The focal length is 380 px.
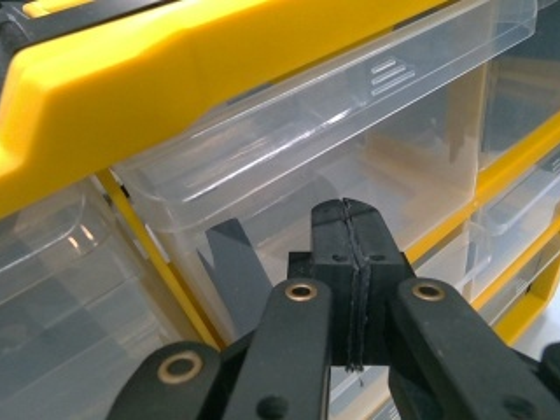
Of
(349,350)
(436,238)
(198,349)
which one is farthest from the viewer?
(436,238)

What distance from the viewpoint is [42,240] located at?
0.213 ft

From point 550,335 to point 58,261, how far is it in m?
0.38

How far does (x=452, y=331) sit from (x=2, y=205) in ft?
0.23

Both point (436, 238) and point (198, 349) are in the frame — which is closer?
point (198, 349)

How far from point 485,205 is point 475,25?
90 mm

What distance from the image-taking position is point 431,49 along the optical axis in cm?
9.5

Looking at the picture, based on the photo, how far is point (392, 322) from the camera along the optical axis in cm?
7.7

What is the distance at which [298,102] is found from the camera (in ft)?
0.27

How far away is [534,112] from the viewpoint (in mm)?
175

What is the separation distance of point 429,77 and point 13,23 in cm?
10.3

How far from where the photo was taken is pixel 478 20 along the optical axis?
0.10 metres

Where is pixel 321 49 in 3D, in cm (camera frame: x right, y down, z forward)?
(0.9, -3.4, 7.9)

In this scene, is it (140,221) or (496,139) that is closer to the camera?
(140,221)

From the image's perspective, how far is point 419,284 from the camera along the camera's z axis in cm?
7.5

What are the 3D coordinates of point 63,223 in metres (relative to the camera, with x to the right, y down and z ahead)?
(-0.036, 0.002, 0.066)

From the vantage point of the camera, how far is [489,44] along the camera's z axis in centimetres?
10.7
